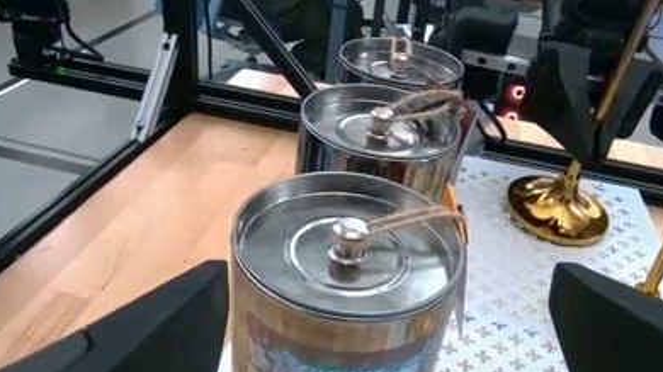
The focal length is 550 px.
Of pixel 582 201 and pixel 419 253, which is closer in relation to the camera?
pixel 419 253

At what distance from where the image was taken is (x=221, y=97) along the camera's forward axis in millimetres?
804

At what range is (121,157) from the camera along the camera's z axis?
26.10 inches

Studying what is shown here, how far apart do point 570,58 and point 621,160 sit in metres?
0.482

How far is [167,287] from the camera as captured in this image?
0.091m

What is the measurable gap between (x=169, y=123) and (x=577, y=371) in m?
0.710

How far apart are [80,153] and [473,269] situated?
7.131ft

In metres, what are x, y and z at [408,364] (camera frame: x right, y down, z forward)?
(0.023, 0.053, 0.164)

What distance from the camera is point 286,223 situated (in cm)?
18.5

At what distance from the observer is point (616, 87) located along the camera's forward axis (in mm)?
320

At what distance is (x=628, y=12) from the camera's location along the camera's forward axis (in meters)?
0.343

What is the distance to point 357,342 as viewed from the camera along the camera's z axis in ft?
0.500

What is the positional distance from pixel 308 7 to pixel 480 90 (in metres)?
1.833

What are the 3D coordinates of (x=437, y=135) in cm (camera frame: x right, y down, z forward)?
(4.9, -2.3, 25.3)

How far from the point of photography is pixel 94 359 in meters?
0.066

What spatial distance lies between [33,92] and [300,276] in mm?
2843

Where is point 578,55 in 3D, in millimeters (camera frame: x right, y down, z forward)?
(153, -81, 338)

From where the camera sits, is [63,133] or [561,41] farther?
[63,133]

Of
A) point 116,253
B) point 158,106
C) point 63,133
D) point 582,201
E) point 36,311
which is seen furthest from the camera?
point 63,133

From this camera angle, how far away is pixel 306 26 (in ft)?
7.021

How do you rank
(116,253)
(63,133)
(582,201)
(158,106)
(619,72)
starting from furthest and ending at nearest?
(63,133), (158,106), (116,253), (582,201), (619,72)

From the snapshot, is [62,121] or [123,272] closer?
[123,272]
